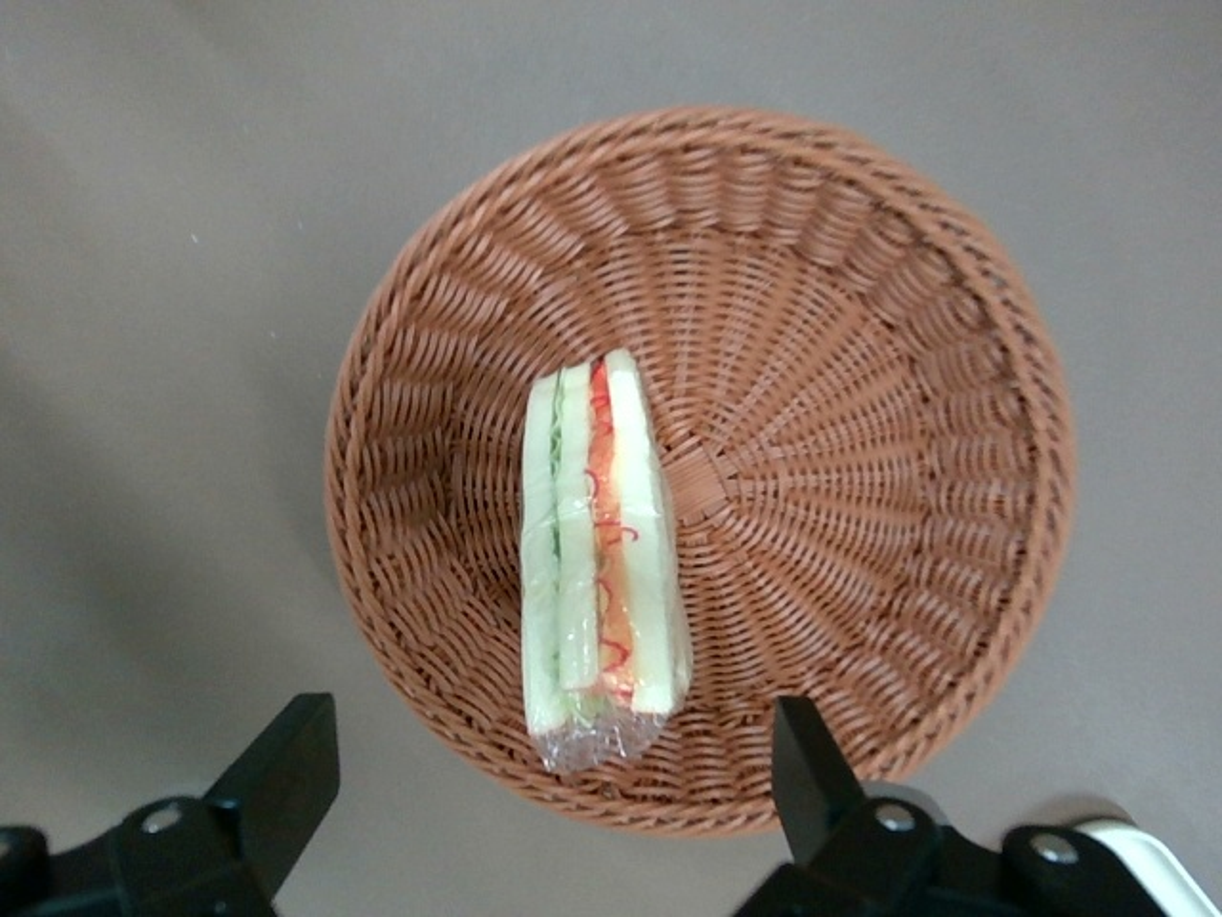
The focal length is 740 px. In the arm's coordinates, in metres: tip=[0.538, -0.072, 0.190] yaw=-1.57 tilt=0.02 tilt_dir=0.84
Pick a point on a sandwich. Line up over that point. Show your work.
Sandwich: pixel (602, 556)
Where the gripper would land: (582, 589)
Offset right in the picture ≈ 0.006 m
Offset up in the picture ≈ 0.009 m
Picture right, in the arm's axes = (cos(yaw), sin(yaw)) = (cos(-1.57), sin(-1.57)) = (0.001, -1.000)
Picture up, in the arm's axes = (-sin(yaw), cos(yaw)) = (1.000, 0.001)
Move = offset right × picture right + offset up × picture up = 0.006 × (0.001, -1.000) + 0.009 × (1.000, 0.001) = (0.009, -0.006) m
New position = tip + move = (0.538, -0.072) + (0.009, -0.006) = (0.547, -0.078) m
Length of the move = √(0.009² + (-0.006)²) = 0.011 m
Lined up to begin with (within 0.02 m)? 0.011 < 0.02, so yes
